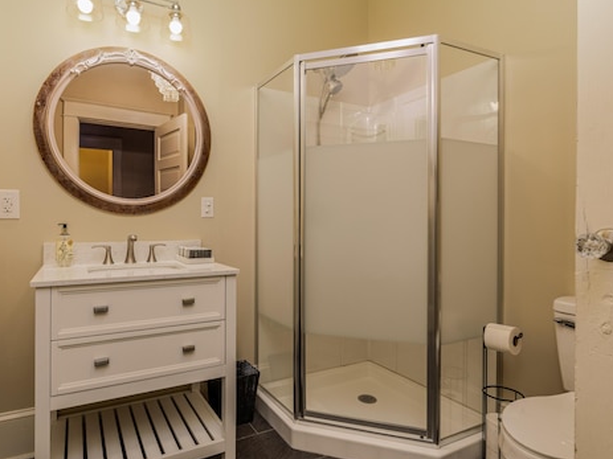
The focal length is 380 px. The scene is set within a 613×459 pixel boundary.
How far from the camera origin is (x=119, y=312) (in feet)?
4.42

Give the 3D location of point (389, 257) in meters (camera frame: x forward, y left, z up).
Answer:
(1.82, -0.37, -0.13)

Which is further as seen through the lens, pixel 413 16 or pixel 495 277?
pixel 413 16

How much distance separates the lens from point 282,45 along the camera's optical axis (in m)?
2.32

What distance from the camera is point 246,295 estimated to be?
2188 millimetres

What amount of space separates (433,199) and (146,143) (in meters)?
1.38

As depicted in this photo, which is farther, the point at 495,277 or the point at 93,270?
the point at 495,277

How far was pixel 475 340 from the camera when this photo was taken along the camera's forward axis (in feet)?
6.37

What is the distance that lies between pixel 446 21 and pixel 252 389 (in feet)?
7.48

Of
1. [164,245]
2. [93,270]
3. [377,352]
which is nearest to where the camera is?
[93,270]

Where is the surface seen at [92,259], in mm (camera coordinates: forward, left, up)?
(1696, 1013, -143)

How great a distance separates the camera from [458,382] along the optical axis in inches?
75.5

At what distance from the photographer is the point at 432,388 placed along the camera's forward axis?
1.75m

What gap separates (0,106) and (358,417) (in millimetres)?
2139

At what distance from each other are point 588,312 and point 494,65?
1.55 metres

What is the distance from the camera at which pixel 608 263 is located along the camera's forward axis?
75 cm

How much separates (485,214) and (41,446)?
2045 mm

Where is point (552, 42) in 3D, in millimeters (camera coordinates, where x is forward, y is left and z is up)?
(1796, -1054, 813)

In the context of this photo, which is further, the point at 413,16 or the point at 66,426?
the point at 413,16

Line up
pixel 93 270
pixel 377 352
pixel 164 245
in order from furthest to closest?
pixel 377 352 → pixel 164 245 → pixel 93 270

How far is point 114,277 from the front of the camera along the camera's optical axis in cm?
133

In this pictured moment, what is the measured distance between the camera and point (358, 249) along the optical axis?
1.87 m

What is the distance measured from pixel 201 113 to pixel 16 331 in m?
1.37
